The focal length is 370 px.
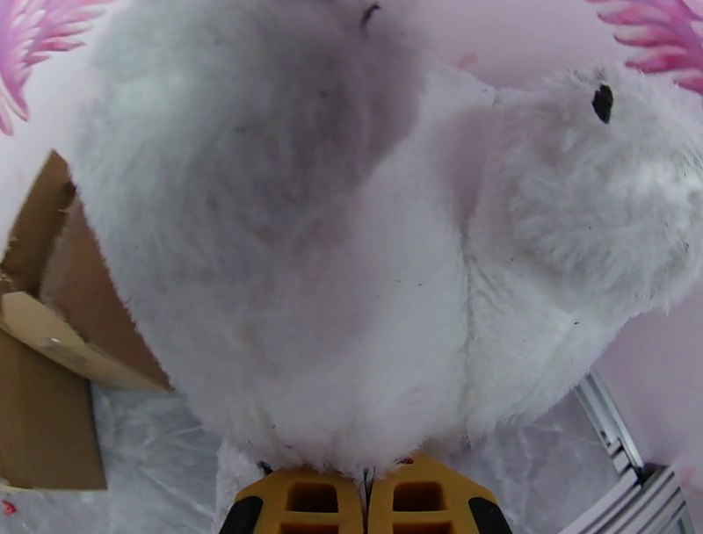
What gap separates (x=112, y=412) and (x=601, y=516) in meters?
0.61

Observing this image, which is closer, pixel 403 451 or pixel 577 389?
pixel 403 451

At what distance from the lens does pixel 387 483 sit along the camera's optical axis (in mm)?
67

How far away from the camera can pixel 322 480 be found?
68mm

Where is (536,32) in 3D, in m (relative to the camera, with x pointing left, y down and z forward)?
(-0.177, -0.241, 0.285)

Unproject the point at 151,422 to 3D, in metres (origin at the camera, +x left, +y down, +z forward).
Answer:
(0.258, 0.187, 0.365)

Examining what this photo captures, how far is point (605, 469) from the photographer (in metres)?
0.29

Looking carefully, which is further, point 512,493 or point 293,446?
point 512,493

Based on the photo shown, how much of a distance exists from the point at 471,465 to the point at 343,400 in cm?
32.7

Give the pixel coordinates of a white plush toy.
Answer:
(351, 247)

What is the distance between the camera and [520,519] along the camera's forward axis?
0.926ft

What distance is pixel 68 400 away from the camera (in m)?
0.33

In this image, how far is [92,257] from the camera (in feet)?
0.90

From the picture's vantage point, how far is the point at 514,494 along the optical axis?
0.30m

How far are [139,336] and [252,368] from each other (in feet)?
1.19

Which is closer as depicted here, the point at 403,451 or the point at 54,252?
the point at 403,451

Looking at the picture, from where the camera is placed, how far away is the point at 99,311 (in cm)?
28.0

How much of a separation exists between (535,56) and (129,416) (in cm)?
63.2
